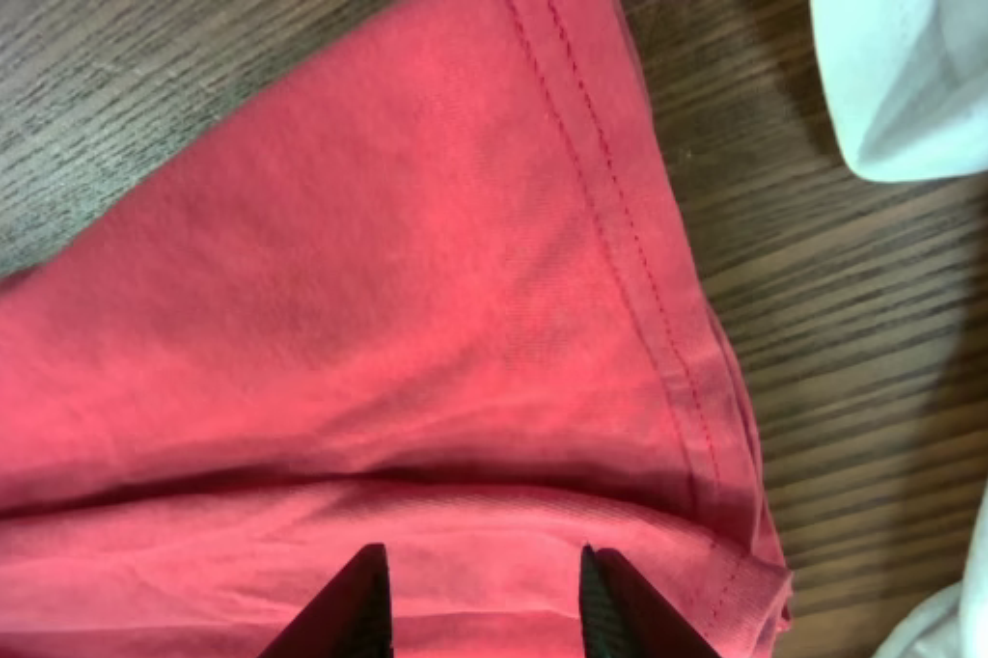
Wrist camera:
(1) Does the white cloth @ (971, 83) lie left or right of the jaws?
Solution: right
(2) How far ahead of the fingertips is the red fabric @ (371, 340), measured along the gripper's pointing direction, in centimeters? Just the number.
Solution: 6.3
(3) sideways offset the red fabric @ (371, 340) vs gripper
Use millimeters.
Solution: 31 to the left
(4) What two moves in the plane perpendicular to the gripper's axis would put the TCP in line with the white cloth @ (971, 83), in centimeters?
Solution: 8.0 to the right, then 6.8 up
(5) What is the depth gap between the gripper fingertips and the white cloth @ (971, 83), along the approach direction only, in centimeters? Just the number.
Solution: 4.3
